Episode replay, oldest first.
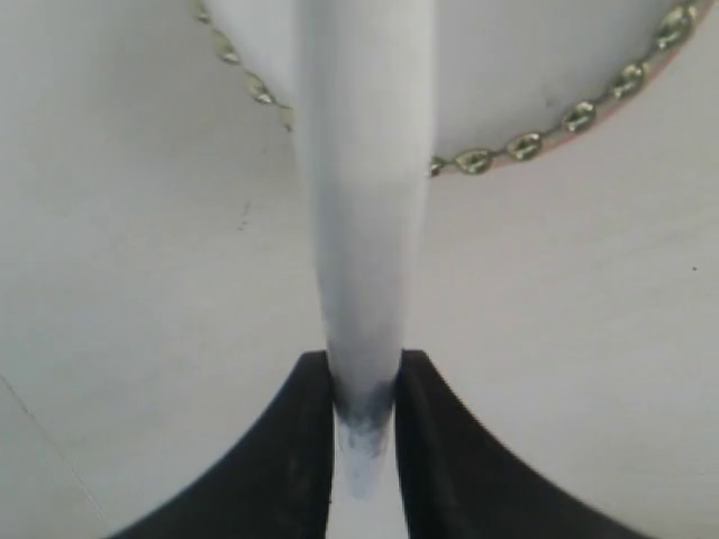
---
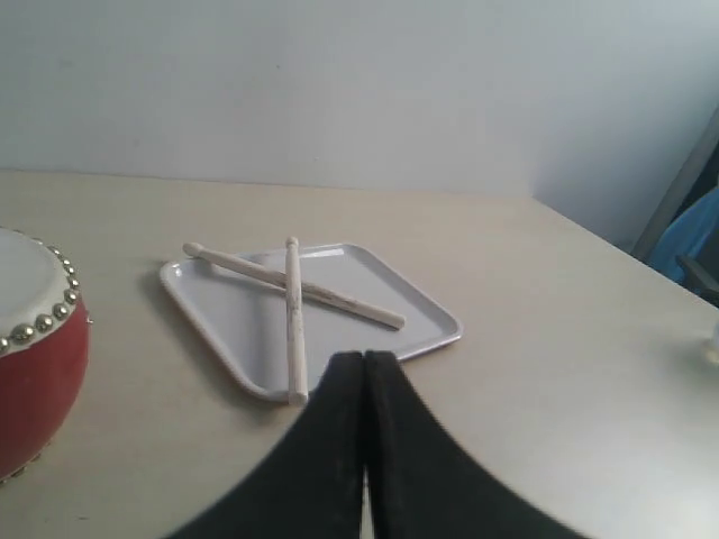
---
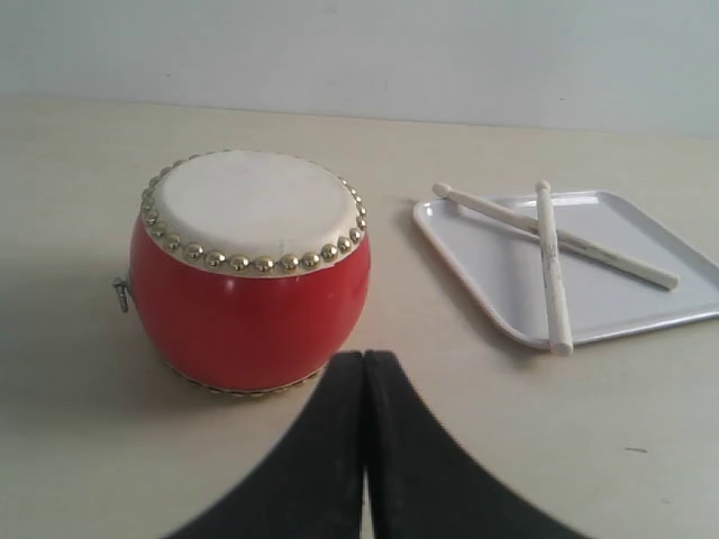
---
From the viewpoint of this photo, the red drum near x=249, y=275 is 267 mm away.
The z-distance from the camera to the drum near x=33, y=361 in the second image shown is 265 mm.
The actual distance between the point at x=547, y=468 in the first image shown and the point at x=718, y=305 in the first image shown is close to 121 mm.
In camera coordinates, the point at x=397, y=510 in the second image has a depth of 64 mm.
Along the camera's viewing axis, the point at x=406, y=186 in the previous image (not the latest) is 918 mm out.
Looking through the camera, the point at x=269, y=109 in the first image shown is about 257 mm away.
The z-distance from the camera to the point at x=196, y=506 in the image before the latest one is 317 mm.
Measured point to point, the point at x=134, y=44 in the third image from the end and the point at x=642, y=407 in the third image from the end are 293 mm apart.
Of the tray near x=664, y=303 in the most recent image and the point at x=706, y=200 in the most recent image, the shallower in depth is the tray near x=664, y=303 in the most recent image.
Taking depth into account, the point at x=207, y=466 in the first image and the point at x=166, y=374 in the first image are 75 mm apart.
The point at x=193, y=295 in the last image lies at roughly 274 mm from the camera.
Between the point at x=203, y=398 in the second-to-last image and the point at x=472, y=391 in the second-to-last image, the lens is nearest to the point at x=203, y=398 in the second-to-last image.
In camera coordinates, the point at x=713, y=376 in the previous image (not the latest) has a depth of 653 mm.
